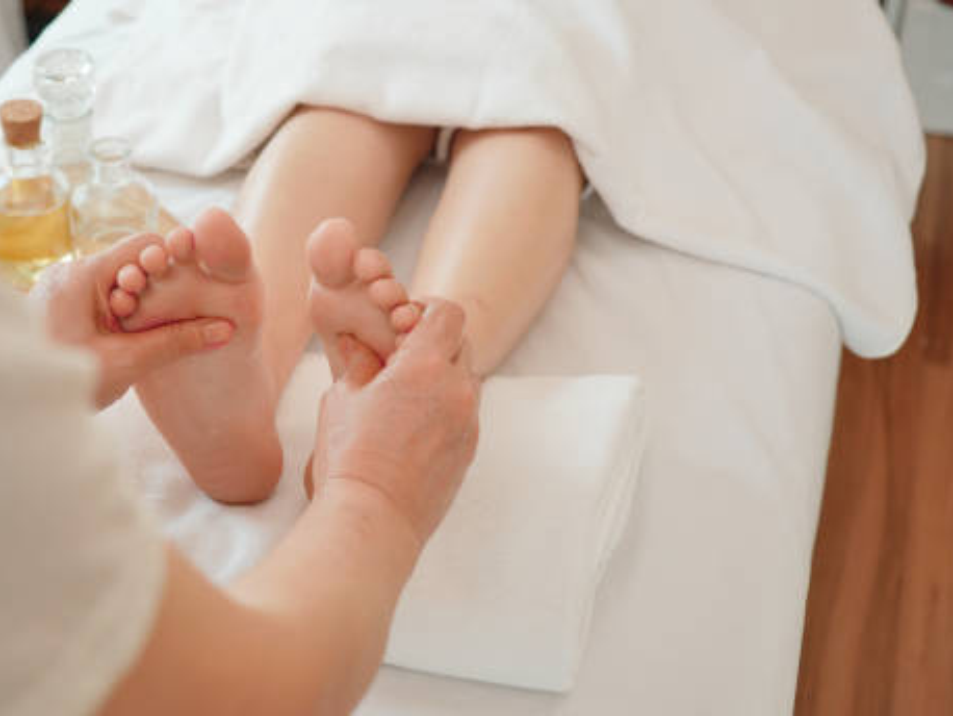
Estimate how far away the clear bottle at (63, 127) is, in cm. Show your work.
Edge pixels: (71, 47), (71, 190)
Physical span ≈ 14.4 cm
Apparent span = 190 − 47 = 143 px
Focal length ≈ 1360 px
Depth = focal length × physical span / apparent span = 1360 × 14.4 / 143 = 137.0 cm
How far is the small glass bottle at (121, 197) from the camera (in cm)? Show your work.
Edge pixels: (102, 138), (102, 251)
Physical span ≈ 11.0 cm
Apparent span = 251 − 138 = 113 px
Depth = focal length × physical span / apparent span = 1360 × 11.0 / 113 = 132.4 cm
